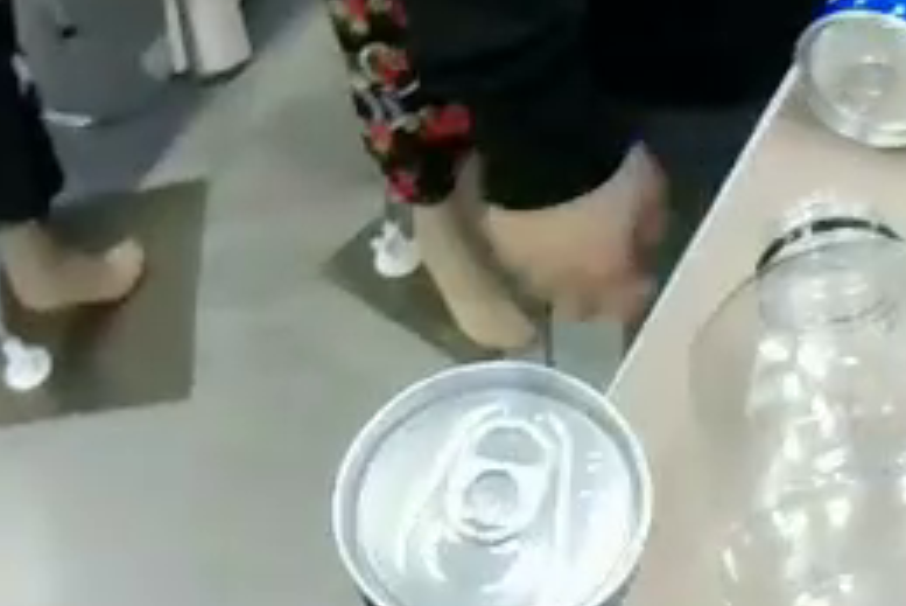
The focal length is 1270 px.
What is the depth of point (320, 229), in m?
1.61
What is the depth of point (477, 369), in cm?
21.5
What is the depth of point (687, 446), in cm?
33.5
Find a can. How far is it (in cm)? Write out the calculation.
Location: (491, 499)
Edges: (366, 598), (628, 582)
Size in the image = √((628 − 366)² + (598 − 582)²) = 262 px
Physical size ≈ 4.1 cm
Depth = focal length × physical size / size in the image = 1270 × 4.1 / 262 = 19.9 cm
